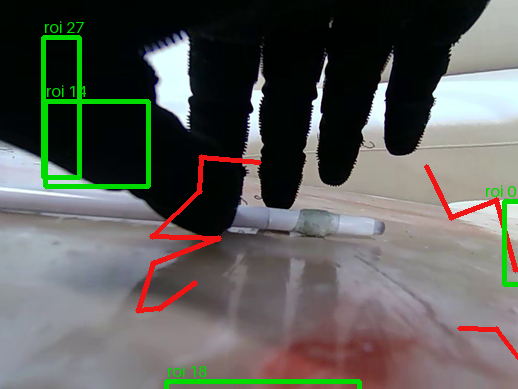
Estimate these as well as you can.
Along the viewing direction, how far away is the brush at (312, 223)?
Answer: ~115 millimeters
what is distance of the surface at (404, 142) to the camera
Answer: ~128 millimeters
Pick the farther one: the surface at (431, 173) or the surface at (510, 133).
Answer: the surface at (431, 173)
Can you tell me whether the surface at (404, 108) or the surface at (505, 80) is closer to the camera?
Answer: the surface at (404, 108)
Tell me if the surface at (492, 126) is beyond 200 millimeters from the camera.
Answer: yes
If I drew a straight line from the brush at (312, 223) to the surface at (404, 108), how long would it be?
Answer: ~64 millimeters
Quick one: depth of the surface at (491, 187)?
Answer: ~297 millimeters
